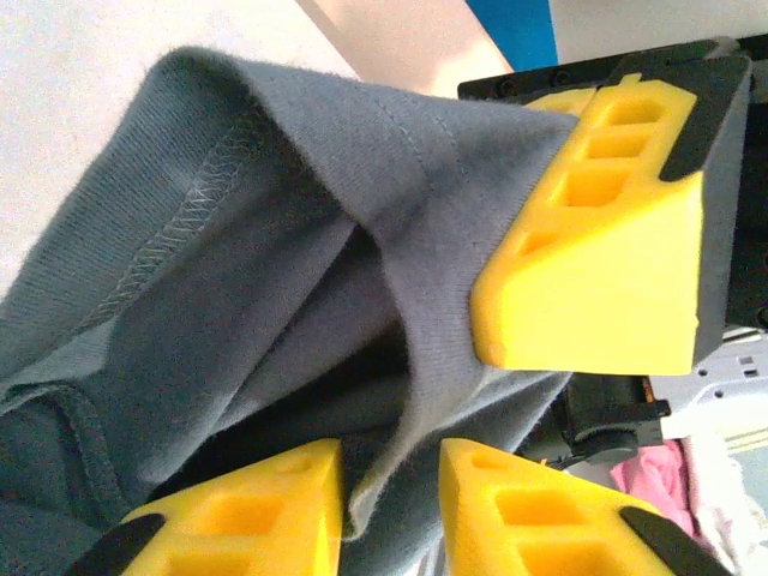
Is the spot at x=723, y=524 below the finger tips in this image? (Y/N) Y.
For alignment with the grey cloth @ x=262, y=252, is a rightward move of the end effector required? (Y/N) N
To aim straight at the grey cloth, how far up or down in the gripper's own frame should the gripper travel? Should be 1.5 in up.
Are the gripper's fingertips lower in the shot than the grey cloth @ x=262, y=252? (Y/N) Y.
